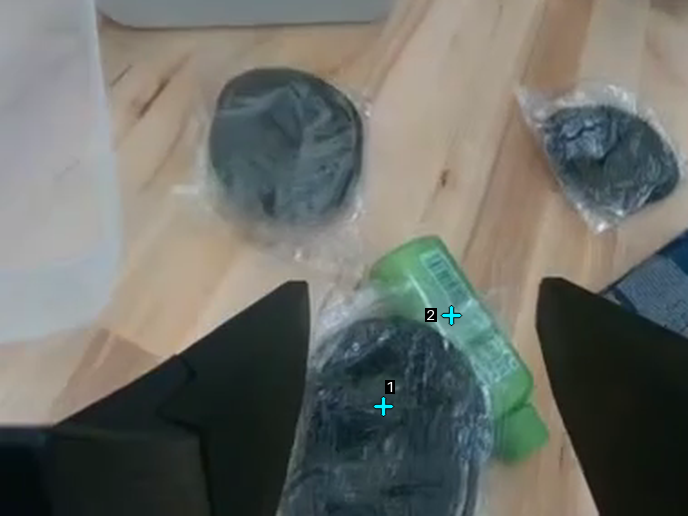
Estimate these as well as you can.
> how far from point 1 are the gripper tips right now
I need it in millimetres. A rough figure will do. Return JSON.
{"answer_mm": 123}
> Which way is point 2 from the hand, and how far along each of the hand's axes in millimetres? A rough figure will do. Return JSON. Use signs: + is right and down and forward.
{"right_mm": 20, "down_mm": 74, "forward_mm": 114}
